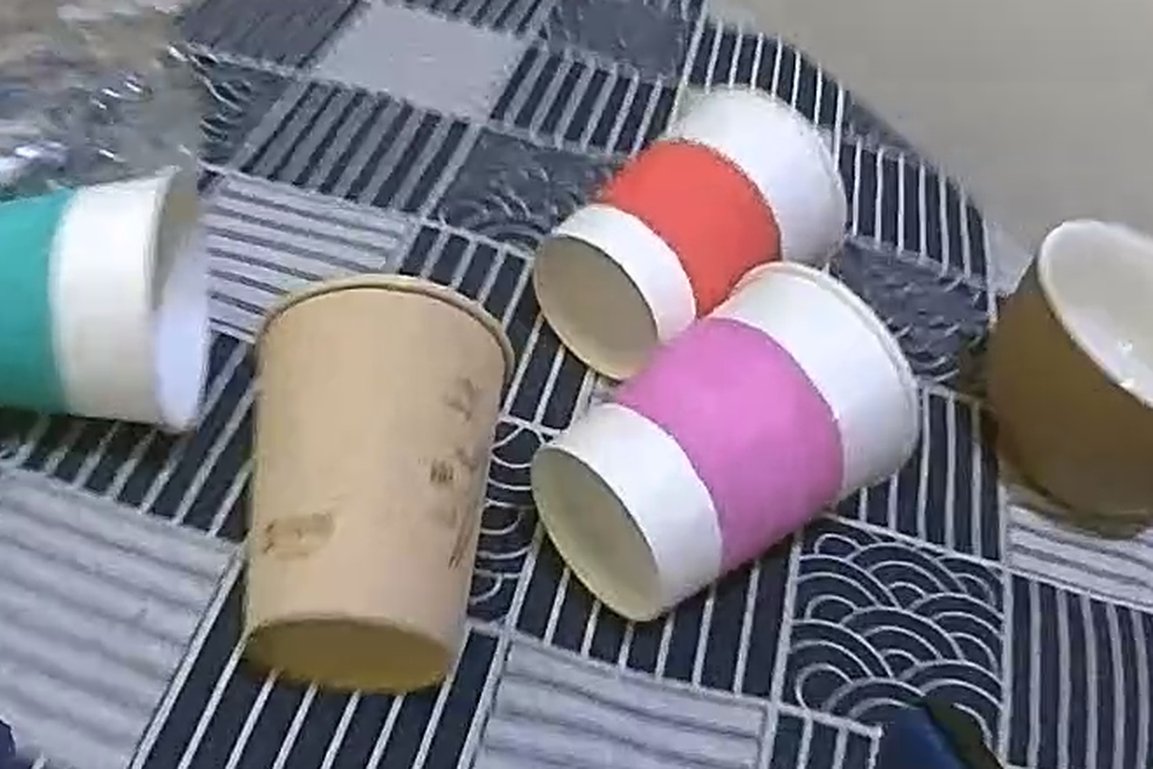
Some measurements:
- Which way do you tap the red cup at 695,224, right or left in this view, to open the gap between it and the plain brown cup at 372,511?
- Right
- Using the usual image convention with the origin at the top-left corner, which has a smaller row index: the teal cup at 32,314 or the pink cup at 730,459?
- The teal cup
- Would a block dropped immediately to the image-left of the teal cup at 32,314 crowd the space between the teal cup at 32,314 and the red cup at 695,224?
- No
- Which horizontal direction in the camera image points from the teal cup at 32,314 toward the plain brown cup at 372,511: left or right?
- Right
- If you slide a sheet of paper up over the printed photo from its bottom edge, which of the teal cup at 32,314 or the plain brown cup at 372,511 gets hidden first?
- The plain brown cup
